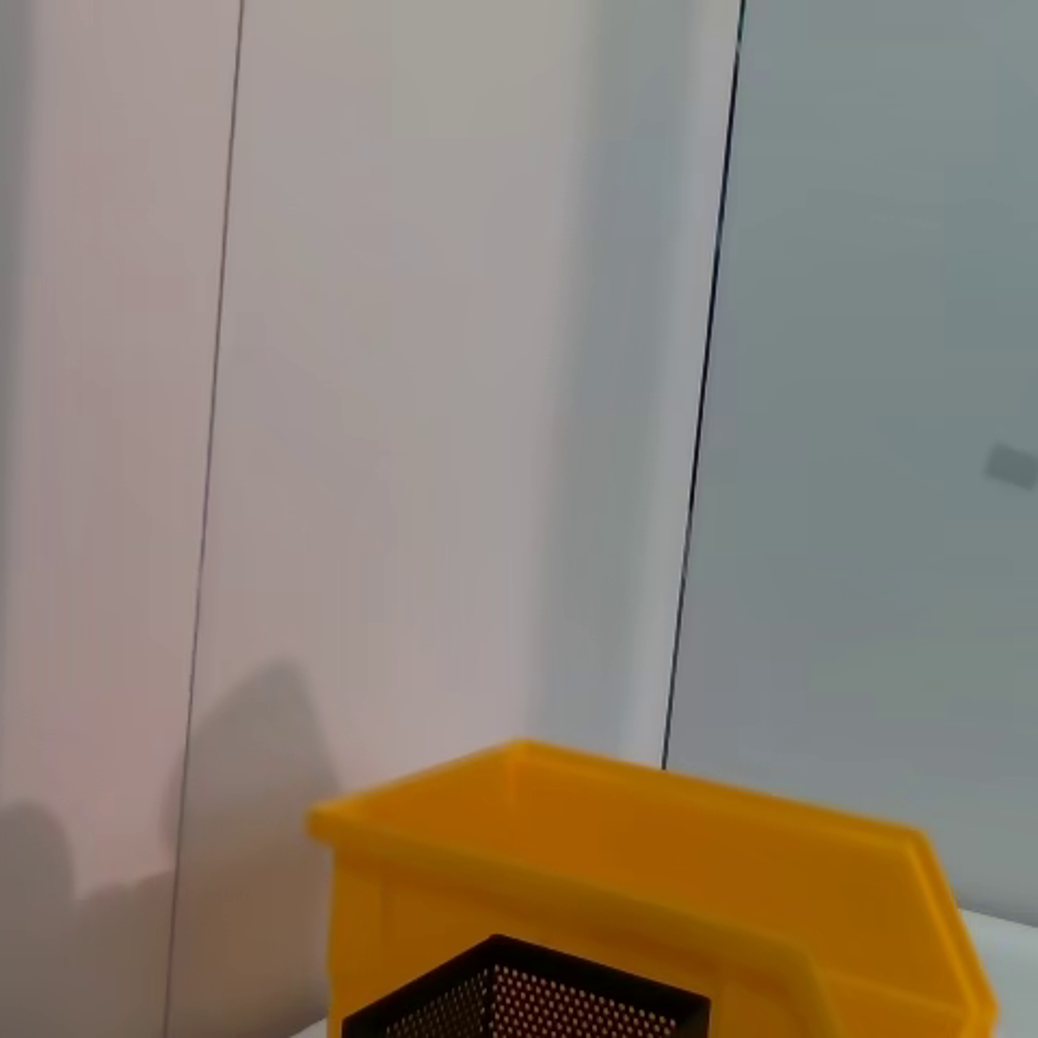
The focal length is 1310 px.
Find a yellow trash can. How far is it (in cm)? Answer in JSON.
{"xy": [647, 866], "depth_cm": 53.3}
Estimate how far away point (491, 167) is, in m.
0.618
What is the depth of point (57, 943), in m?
0.455
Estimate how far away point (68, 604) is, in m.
0.441
